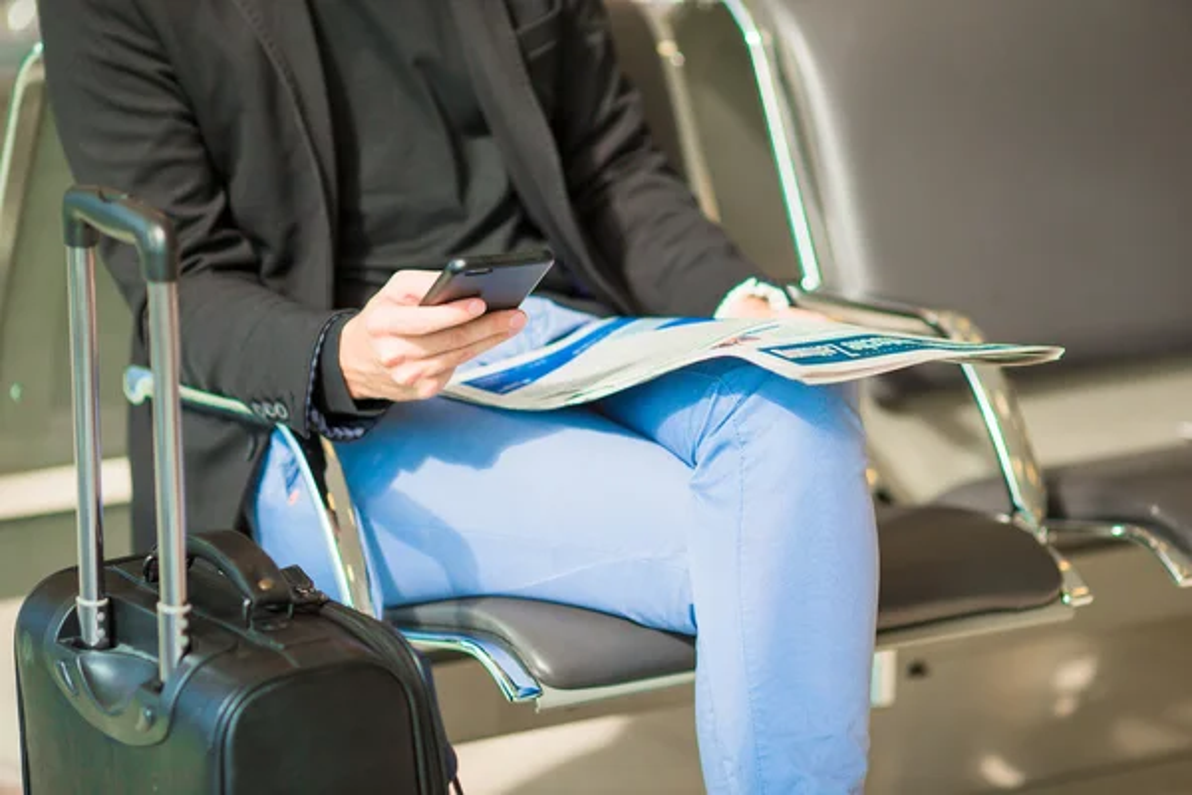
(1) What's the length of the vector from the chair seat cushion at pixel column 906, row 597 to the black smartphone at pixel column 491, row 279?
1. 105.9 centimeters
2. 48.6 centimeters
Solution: 2
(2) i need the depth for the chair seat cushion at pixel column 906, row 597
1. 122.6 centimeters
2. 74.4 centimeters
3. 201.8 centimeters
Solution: 3
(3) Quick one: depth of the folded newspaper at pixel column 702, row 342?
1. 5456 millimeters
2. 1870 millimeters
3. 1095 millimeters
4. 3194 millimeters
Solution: 2
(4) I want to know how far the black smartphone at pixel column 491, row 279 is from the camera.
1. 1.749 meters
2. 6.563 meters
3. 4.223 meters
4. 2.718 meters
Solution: 1
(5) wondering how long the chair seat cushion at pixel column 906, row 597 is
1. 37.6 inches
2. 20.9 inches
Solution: 2
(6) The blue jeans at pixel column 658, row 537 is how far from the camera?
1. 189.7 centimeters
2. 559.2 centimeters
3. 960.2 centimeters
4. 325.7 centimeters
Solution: 1
